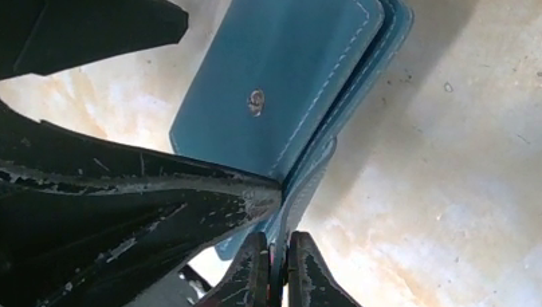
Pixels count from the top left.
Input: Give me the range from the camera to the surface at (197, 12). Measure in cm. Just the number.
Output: 23.7
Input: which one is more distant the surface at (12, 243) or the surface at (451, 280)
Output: surface at (451, 280)
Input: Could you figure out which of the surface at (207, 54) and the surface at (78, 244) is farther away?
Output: surface at (207, 54)
